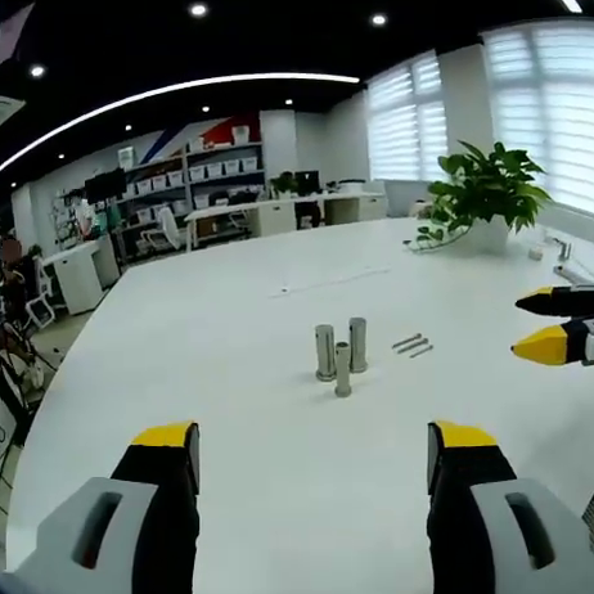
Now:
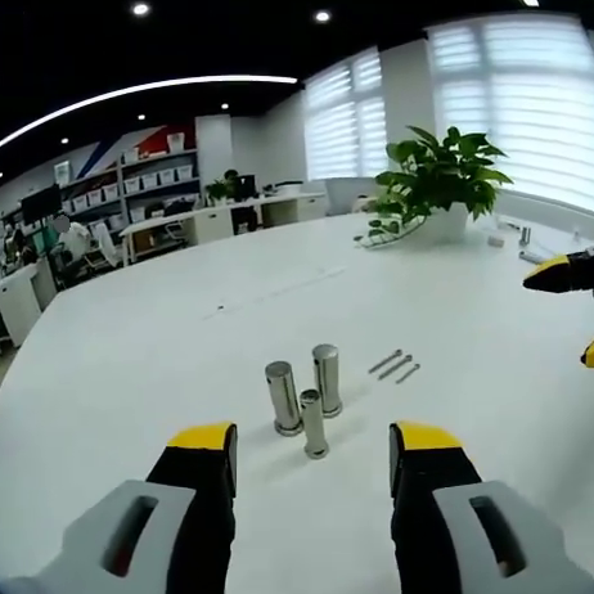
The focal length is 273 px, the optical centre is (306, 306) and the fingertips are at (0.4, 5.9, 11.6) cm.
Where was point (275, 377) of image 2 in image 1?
[321, 334]
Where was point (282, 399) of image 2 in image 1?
[324, 352]
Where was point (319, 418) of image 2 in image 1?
[346, 367]
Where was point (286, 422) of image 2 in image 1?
[324, 371]
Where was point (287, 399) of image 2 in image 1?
[327, 353]
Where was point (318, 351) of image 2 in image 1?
[352, 321]
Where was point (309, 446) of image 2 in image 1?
[338, 388]
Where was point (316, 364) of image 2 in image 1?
[350, 330]
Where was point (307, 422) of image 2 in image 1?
[339, 370]
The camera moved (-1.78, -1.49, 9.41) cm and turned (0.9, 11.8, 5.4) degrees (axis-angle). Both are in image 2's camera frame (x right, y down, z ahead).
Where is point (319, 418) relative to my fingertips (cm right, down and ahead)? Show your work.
In image 1: (346, 367)
Lens distortion: too large to triangulate
Depth by eye ≈ 17.0 cm
Right of the camera ≈ 0.9 cm
Down from the camera ≈ 7.4 cm
Offset = (right, down, depth) − fingertips = (0.9, 7.4, 17.0) − (0.4, 5.9, 11.6) = (0.5, 1.5, 5.4) cm
Between the fingers? no
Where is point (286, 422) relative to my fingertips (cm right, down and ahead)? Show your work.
In image 1: (324, 371)
Lens distortion: too large to triangulate
Depth by eye ≈ 20.3 cm
Right of the camera ≈ -1.6 cm
Down from the camera ≈ 9.3 cm
Offset = (right, down, depth) − fingertips = (-1.6, 9.3, 20.3) − (0.4, 5.9, 11.6) = (-2.0, 3.4, 8.7) cm
Between the fingers? no
